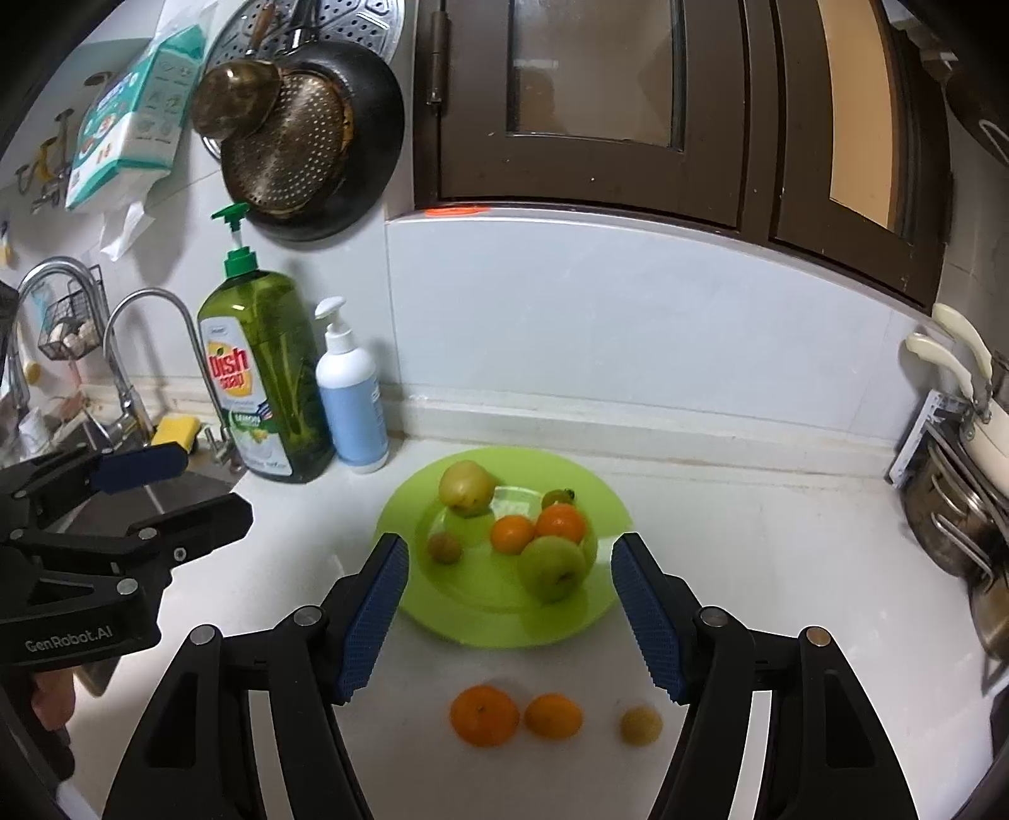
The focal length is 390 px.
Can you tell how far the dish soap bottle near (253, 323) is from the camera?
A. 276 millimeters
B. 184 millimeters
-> A.
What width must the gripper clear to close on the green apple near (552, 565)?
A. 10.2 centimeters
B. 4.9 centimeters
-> B.
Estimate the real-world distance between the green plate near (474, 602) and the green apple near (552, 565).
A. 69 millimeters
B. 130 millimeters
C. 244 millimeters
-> A.
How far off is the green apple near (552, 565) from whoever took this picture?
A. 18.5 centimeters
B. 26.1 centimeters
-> B.
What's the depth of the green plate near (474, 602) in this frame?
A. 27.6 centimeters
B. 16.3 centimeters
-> A.
